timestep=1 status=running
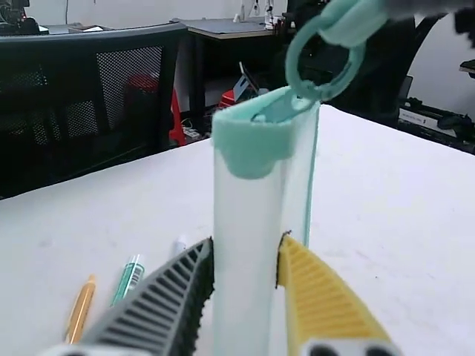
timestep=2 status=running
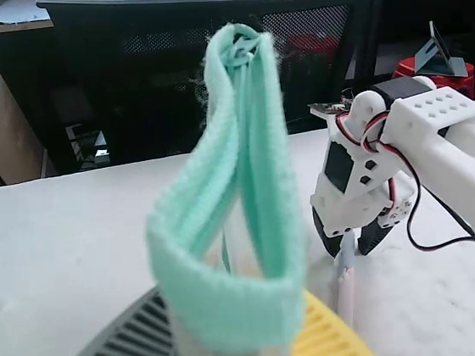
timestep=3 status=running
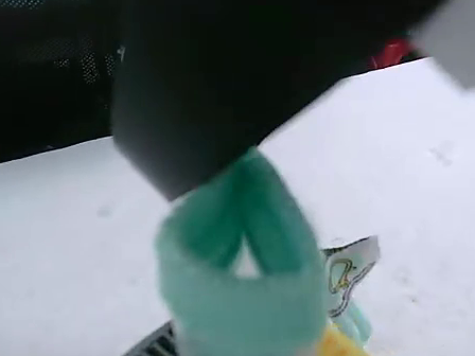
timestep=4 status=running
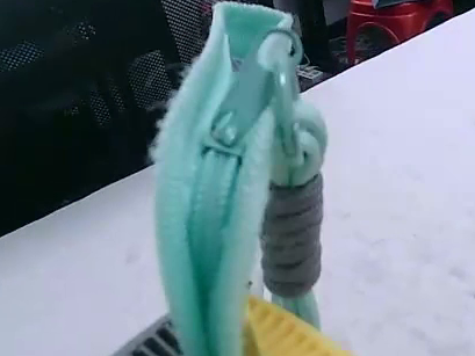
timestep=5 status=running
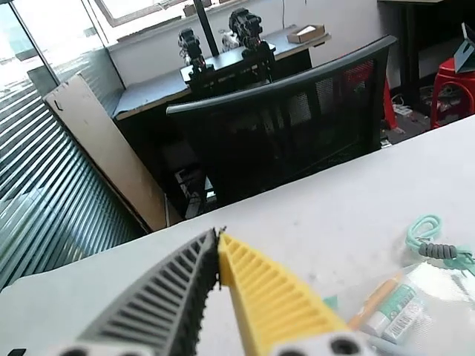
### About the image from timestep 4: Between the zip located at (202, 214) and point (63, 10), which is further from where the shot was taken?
point (63, 10)

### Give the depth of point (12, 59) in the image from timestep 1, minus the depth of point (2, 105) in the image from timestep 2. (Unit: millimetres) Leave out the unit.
-672

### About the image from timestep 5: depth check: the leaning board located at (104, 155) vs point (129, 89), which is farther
point (129, 89)

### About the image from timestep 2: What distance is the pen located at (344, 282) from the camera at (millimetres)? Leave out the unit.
331

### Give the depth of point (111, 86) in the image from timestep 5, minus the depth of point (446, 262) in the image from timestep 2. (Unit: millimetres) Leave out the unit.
1264

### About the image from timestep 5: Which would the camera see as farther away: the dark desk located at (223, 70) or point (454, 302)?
dark desk located at (223, 70)

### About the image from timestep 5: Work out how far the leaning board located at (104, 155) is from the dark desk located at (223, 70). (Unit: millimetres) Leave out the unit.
513

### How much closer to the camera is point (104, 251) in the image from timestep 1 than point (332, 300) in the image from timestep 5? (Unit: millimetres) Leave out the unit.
65

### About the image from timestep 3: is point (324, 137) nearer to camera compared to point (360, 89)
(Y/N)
Y

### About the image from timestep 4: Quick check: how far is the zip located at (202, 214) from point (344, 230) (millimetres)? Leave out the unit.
288

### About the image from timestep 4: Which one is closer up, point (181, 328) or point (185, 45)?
point (181, 328)

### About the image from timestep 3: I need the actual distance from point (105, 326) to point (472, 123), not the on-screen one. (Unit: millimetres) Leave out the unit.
412

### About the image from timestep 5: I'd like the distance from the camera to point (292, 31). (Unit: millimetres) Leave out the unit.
1695

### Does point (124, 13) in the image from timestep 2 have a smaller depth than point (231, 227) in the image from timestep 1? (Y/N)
N

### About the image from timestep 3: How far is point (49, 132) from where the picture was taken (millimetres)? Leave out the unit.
612

